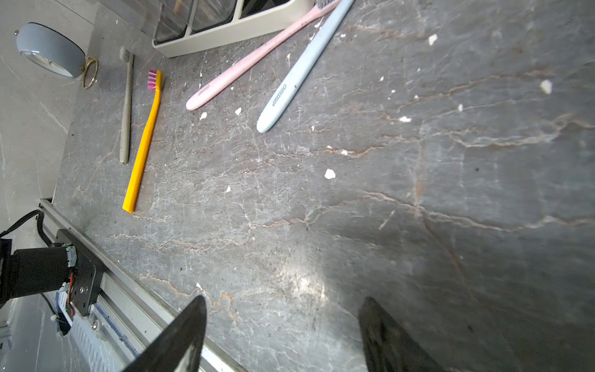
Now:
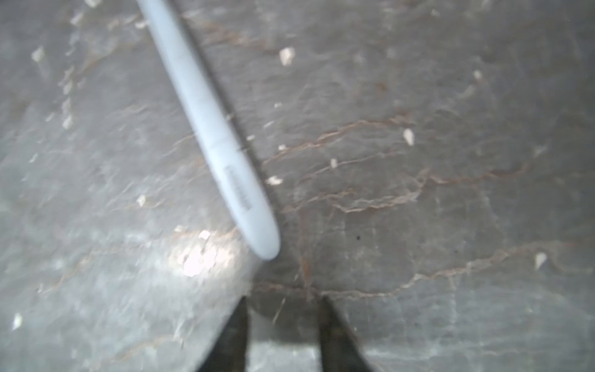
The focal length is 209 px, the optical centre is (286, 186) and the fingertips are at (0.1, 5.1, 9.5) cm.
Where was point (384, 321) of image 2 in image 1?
[498, 258]
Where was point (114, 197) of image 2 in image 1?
[300, 124]
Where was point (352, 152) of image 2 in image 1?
[480, 100]
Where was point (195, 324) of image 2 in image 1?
[321, 214]
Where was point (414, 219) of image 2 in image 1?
[548, 159]
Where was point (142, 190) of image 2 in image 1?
[316, 121]
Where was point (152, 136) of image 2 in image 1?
[331, 91]
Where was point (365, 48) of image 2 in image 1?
[504, 26]
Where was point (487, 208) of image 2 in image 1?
out of view
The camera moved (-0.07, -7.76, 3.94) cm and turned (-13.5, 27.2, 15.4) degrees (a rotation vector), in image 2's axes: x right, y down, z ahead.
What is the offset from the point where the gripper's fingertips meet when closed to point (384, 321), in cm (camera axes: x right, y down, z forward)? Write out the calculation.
Same point in image 1: (498, 258)
Lens distortion: small
Corrected for the turn = (498, 258) rotated by (13.5, -27.2, -15.4) degrees = (355, 164)
Disparity in y = 164 - 321 = -157 px
Pixels from centre = 164 - 186 = -22 px
Depth = (focal length * move down - pixels from centre * move ahead) / disparity = (209 * (-7.76) - (-22) * 3.94) / (-157) = (-1621.84 - (-86.68)) / (-157) = -1535.16 / (-157) = 9.8 cm
Right of the camera: about 4.6 cm
Down from the camera: about 5.9 cm
From the fingertips = (right, down, depth) - fingertips = (4.6, 5.9, 9.8) - (0.1, 5.1, 9.5) = (4.5, 0.8, 0.3) cm
Between the fingers? maybe
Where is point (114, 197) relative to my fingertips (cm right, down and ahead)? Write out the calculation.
Same point in image 1: (300, 124)
Lens distortion: small
Corrected for the turn = (300, 124) rotated by (13.5, -27.2, -15.4) degrees = (162, 67)
Disparity in y = 67 - 197 = -130 px
Pixels from centre = 67 - 186 = -119 px
Depth = (focal length * move down - pixels from centre * move ahead) / disparity = (209 * (-7.76) - (-119) * 3.94) / (-130) = (-1621.84 - (-468.86)) / (-130) = -1152.98 / (-130) = 8.9 cm
Right of the camera = (x - centre x) * depth / focal length = (114 - 286) * 8.9 / 209 = -7.3 cm
Down from the camera = (y - centre y) * depth / focal length = (197 - 186) * 8.9 / 209 = 0.5 cm
From the fingertips = (right, down, depth) - fingertips = (-7.3, 0.5, 8.9) - (0.1, 5.1, 9.5) = (-7.4, -4.6, -0.6) cm
Between the fingers? no
